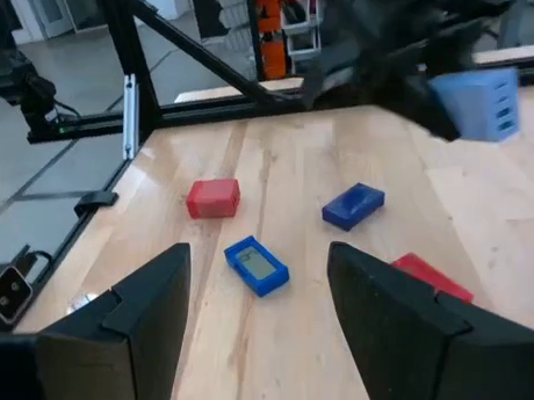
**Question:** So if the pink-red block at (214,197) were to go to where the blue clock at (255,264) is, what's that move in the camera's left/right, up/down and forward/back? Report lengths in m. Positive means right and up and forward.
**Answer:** [0.041, -0.062, -0.083]

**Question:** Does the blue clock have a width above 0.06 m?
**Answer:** no

